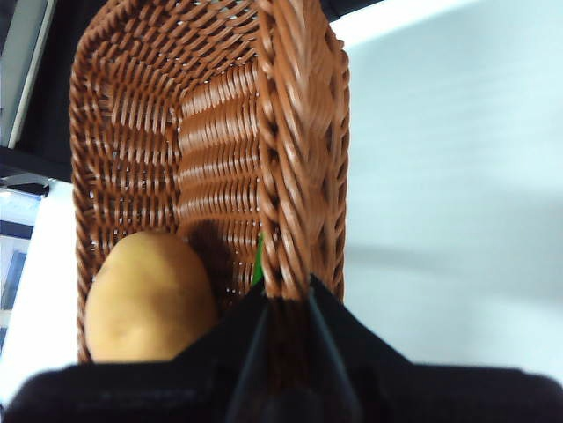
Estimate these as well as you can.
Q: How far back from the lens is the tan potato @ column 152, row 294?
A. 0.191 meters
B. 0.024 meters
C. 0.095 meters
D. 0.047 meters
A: A
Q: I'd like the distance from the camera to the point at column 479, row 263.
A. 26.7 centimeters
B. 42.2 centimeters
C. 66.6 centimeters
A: A
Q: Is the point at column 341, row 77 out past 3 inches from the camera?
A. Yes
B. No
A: A
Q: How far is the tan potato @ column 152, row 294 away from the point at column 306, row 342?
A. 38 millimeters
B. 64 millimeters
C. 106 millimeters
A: C
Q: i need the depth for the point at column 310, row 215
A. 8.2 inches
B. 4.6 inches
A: B
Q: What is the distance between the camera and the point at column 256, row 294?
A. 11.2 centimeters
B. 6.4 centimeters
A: A
